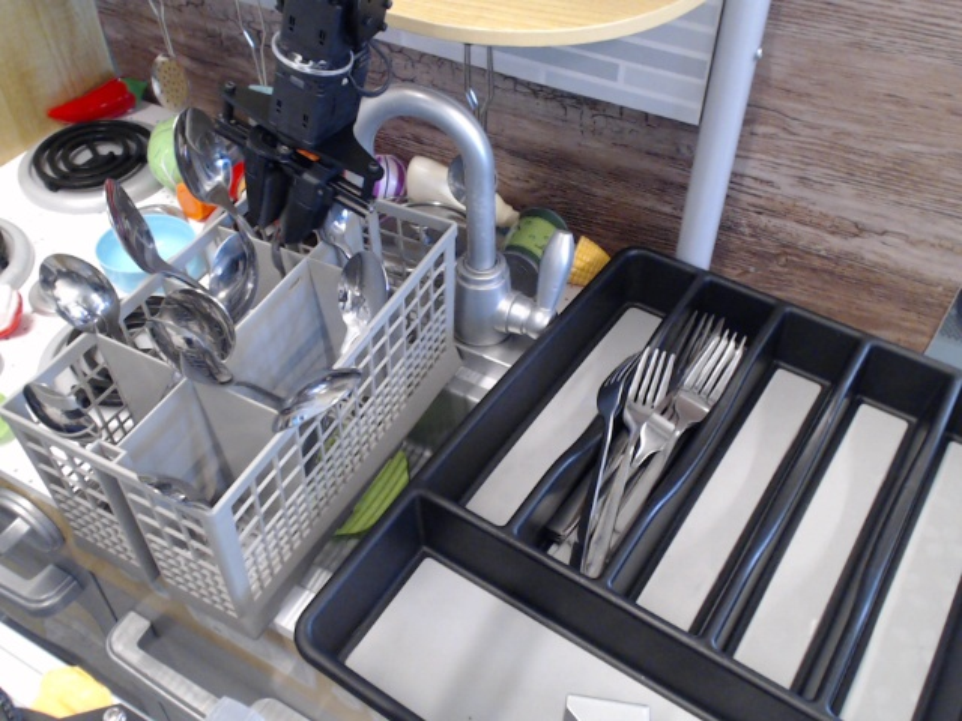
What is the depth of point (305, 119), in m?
0.465
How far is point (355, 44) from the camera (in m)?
0.442
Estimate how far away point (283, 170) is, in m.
0.500
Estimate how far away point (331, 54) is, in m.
0.440
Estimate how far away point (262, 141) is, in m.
0.490
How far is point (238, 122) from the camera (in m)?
0.502
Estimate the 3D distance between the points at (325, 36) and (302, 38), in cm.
1.3
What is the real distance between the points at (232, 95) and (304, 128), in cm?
5.1
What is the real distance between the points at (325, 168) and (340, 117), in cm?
2.9
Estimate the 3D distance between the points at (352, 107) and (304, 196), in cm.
5.5
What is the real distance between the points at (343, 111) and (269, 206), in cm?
7.5
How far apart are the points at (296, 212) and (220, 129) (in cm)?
6.3
